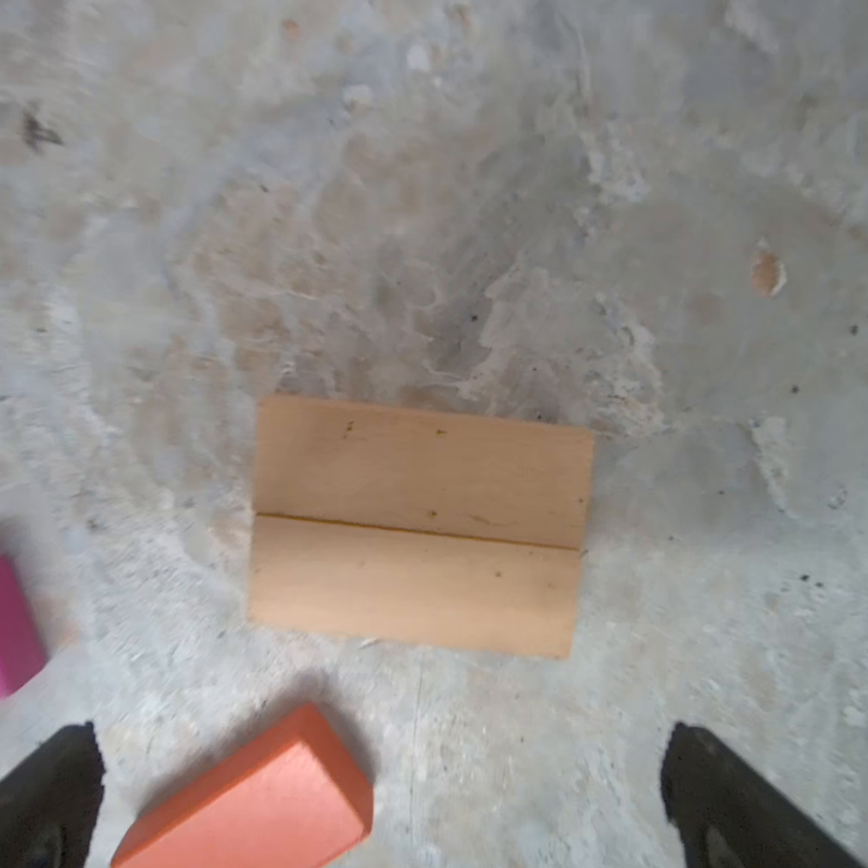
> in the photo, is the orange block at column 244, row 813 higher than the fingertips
No.
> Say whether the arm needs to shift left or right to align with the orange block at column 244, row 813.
I'm going with left.
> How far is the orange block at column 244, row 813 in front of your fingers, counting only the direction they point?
Roughly 24 millimetres.
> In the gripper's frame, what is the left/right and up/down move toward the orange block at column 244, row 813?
It's 31 millimetres to the left and 52 millimetres down in the gripper's frame.
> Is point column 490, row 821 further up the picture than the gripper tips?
No.
